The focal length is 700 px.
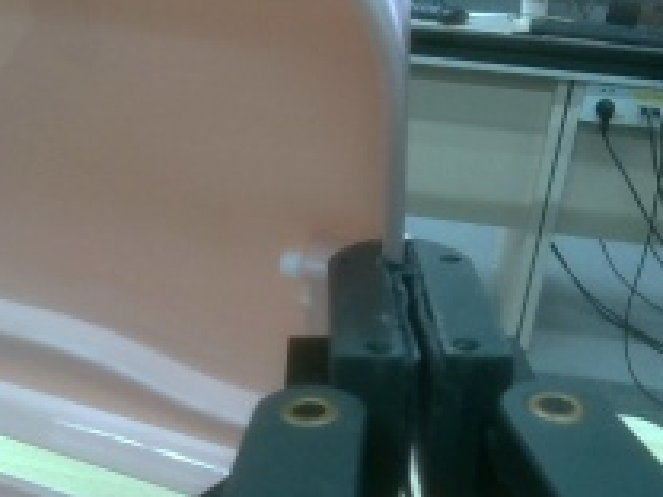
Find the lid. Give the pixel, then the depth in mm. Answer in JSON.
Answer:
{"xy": [20, 109], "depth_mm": 185}

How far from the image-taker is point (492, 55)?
3.201 ft

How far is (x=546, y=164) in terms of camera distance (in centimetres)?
146.6

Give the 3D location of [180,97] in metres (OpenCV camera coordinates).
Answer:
(-0.037, -0.037, 0.168)

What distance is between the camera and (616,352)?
1.65 metres

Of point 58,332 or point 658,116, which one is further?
point 658,116

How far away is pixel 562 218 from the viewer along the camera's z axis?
1.50 meters

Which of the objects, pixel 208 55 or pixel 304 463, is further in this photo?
pixel 208 55

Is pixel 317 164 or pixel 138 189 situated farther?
pixel 138 189

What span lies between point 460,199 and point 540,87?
293mm

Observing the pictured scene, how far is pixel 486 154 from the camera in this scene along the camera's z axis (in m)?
1.50

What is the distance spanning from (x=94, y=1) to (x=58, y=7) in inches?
0.43

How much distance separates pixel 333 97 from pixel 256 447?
95 mm

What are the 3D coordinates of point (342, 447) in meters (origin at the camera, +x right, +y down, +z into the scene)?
(0.001, 0.019, 0.066)

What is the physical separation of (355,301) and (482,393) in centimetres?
2.3

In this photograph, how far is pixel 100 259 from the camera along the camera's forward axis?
198 mm

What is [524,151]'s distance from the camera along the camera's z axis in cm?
147.5

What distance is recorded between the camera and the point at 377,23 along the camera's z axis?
0.10 metres
